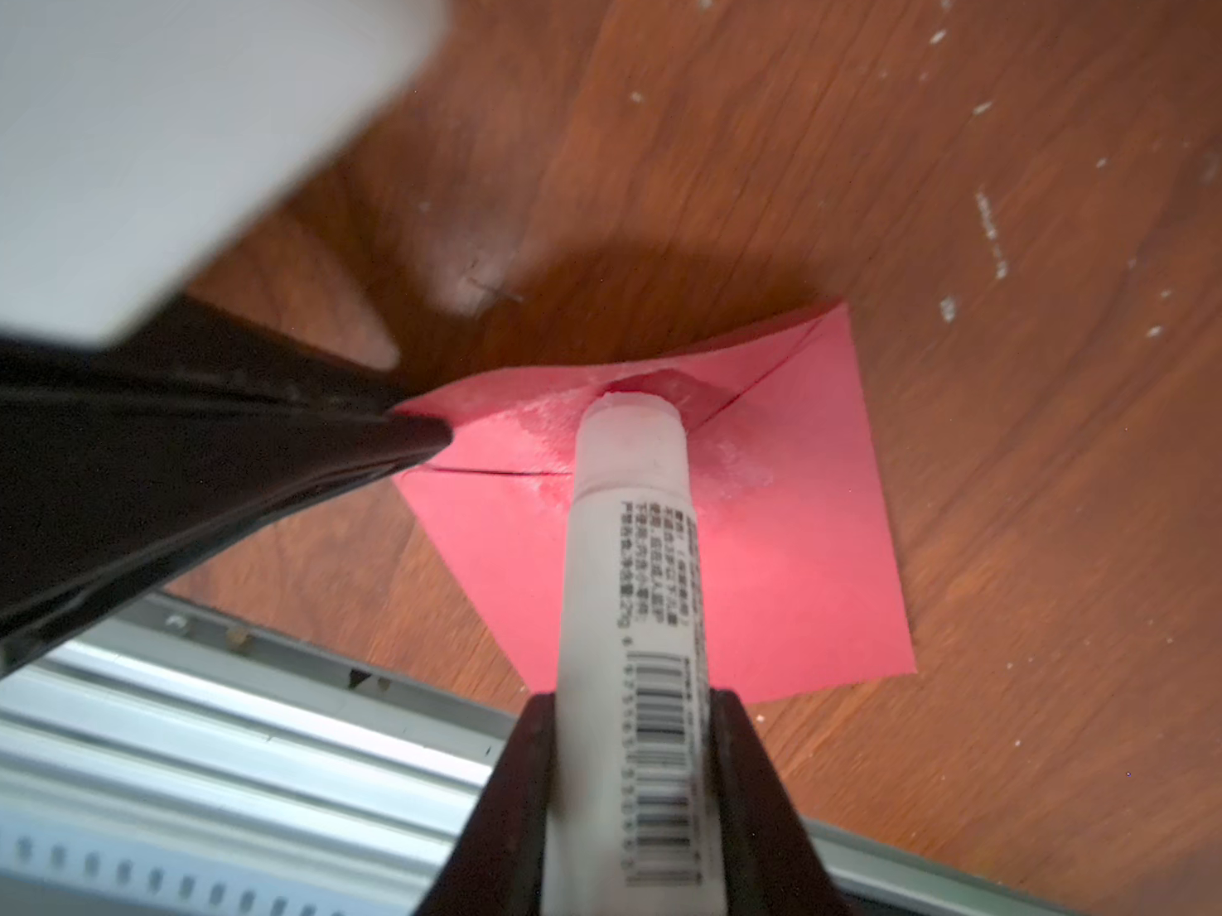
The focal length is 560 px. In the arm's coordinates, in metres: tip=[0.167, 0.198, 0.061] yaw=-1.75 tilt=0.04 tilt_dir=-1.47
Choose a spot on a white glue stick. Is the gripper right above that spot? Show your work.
White glue stick: pixel (630, 817)
Spot straight below the gripper: (636, 526)
Offset right in the picture ≈ -0.003 m
Offset up in the picture ≈ 0.016 m, ignoring height (the point only appears below the landing spot because of the viewpoint)
Picture right, in the arm's axes = (cos(yaw), sin(yaw)) = (cos(-1.75), sin(-1.75)) = (-0.178, -0.984)
Picture up, in the arm's axes = (-sin(yaw), cos(yaw)) = (0.984, -0.178)
Move = offset right * picture right + offset up * picture up = -0.003 * (-0.178, -0.984) + 0.016 * (0.984, -0.178) = (0.016, 0.000) m
Goal = tip + move = (0.167, 0.198) + (0.016, 0.000) = (0.183, 0.198) m
Distance to move = sqrt(0.016^2 + 0.000^2) = 0.016 m
Lined up (within 0.02 m)? 0.016 < 0.02, so yes
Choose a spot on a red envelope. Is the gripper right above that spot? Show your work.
Red envelope: pixel (808, 628)
Spot straight below the gripper: (636, 526)
Offset right in the picture ≈ 0.049 m
Offset up in the picture ≈ -0.034 m
Picture right, in the arm's axes = (cos(yaw), sin(yaw)) = (cos(-1.75), sin(-1.75)) = (-0.178, -0.984)
Picture up, in the arm's axes = (-sin(yaw), cos(yaw)) = (0.984, -0.178)
Move = offset right * picture right + offset up * picture up = 0.049 * (-0.178, -0.984) + (-0.034) * (0.984, -0.178) = (-0.042, -0.042) m
Goal = tip + move = (0.167, 0.198) + (-0.042, -0.042) = (0.125, 0.156) m
Distance to move = sqrt((-0.042)^2 + (-0.042)^2) = 0.059 m
Lined up (within 0.02 m)? 0.059 >= 0.02, so no
